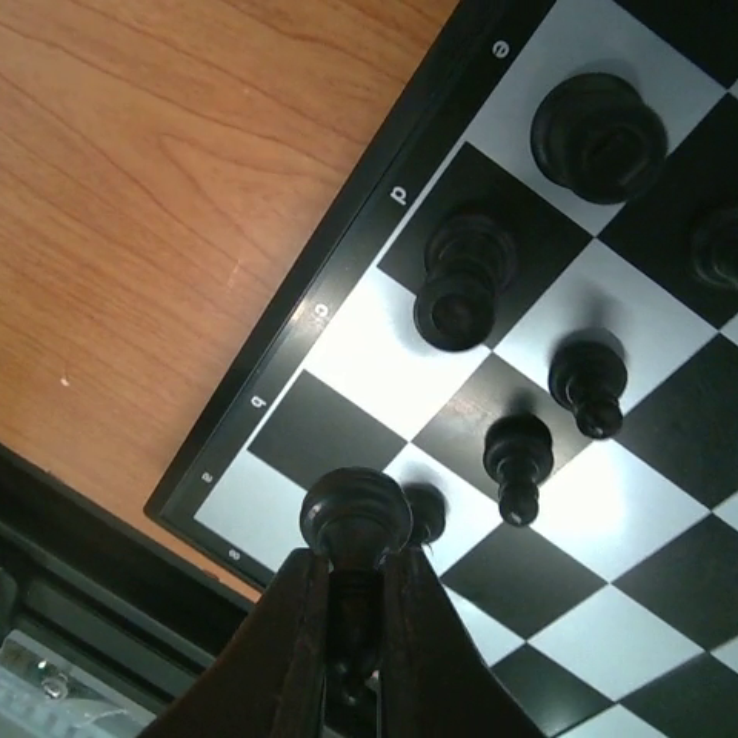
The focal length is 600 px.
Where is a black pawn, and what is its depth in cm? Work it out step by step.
Location: (517, 460)
Opposite edges: (486, 471), (551, 471)
Size in the image = 551 - 486 = 65 px
Physical size ≈ 1.4 cm
Depth = focal length * physical size / size in the image = 600 * 1.4 / 65 = 12.9 cm
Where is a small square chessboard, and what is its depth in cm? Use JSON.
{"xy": [668, 598], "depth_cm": 14.9}
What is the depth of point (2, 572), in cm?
22.9
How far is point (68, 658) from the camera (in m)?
0.258
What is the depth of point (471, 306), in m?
0.089
